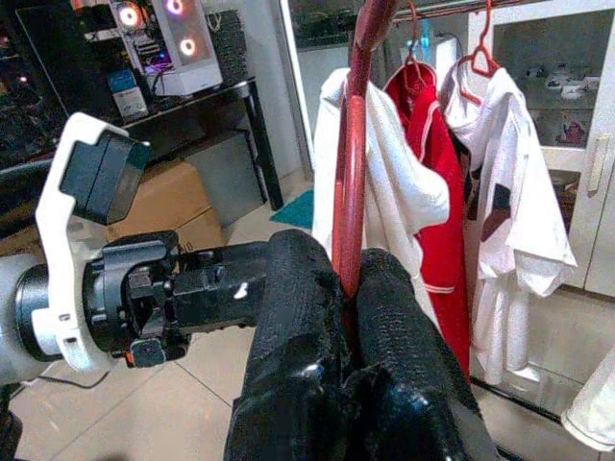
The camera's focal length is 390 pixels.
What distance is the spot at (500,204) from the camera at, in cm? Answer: Estimated at 52.9 centimetres.
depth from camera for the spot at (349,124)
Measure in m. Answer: Around 0.088 metres.
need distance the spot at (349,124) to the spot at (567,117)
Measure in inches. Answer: They're about 44.2 inches apart.
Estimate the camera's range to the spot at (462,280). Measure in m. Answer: Approximately 0.656 metres.
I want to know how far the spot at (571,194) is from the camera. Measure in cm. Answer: I'd say 98.8 centimetres.
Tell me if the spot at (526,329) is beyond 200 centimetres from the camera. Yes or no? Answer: no
